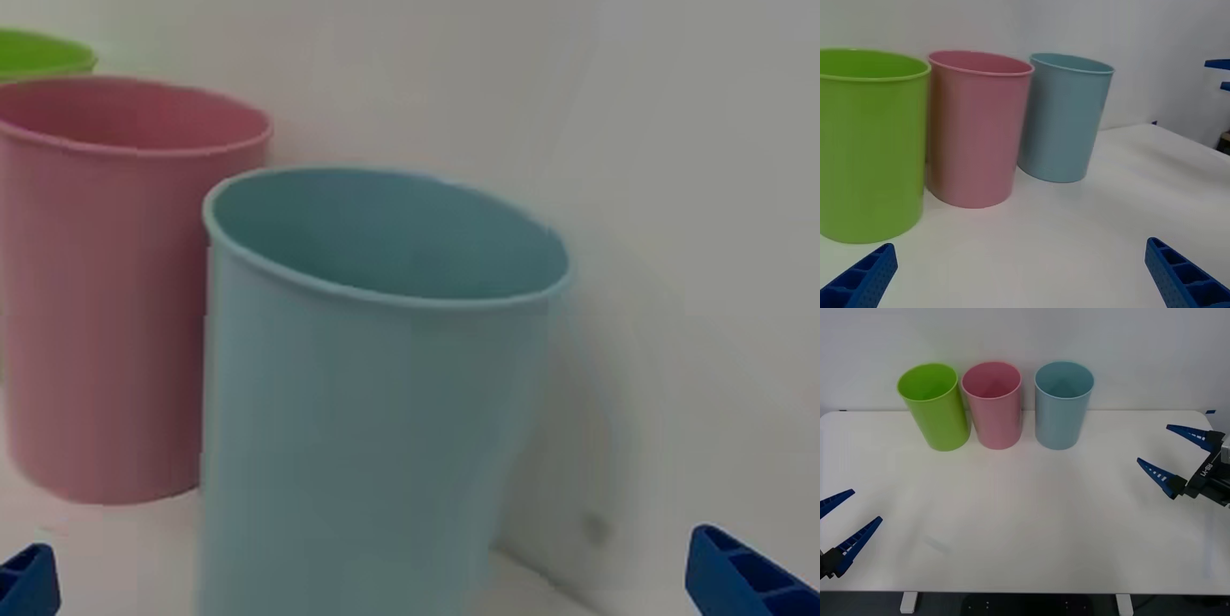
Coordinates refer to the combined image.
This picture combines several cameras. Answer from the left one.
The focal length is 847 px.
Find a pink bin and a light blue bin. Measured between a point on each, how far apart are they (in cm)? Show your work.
Pink bin: pixel (110, 293), depth ≈ 44.7 cm
Light blue bin: pixel (364, 466), depth ≈ 33.8 cm
Offset in the image plane ≈ 15.4 cm
Depth offset = 44.7 - 33.8 = 10.9 cm
Total distance = √(offset in the image plane² + depth offset²) = √(15.4² + 10.9²) = 18.9 cm
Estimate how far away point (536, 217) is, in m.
0.412
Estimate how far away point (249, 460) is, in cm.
35.8
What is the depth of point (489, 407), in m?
0.337
